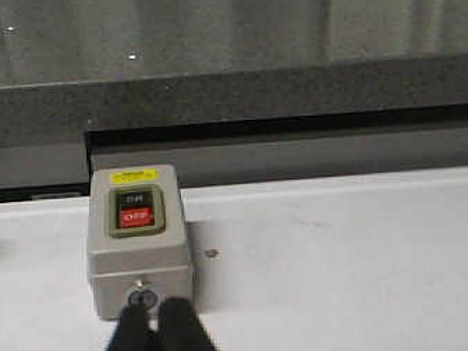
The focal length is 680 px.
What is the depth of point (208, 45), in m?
0.547
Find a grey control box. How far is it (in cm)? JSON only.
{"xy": [137, 237], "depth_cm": 38.4}
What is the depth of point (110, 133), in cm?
52.9
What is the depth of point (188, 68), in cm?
49.7
